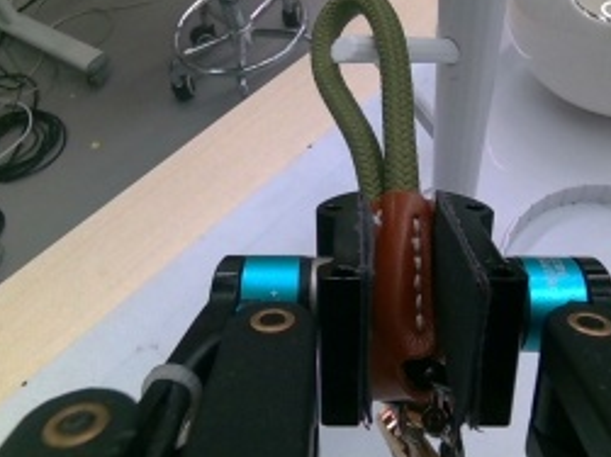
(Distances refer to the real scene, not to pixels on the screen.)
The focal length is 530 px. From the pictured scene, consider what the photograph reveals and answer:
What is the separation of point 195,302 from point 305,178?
0.094 m

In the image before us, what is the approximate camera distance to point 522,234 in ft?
0.881

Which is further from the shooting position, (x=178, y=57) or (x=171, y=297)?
(x=178, y=57)

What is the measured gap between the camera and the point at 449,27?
0.504 ft

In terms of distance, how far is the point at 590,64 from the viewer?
0.236 meters

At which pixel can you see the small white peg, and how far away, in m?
[427,49], 0.151 m

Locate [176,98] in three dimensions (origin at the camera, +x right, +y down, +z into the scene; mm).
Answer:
(-315, -321, 1321)

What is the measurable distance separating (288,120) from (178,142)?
36.33 inches

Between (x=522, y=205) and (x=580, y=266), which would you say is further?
(x=522, y=205)

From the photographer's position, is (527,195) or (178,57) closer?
(527,195)

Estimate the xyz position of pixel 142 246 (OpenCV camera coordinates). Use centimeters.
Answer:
(-9.9, 1.1, 33.4)

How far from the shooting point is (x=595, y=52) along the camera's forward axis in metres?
0.230

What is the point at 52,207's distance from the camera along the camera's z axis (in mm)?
1209

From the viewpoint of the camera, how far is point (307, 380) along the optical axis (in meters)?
0.062

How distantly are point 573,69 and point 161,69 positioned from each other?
4.240ft

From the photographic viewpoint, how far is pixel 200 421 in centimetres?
5.6

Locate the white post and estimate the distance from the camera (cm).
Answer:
(471, 57), 15.9 cm

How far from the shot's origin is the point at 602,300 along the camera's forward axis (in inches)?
3.03
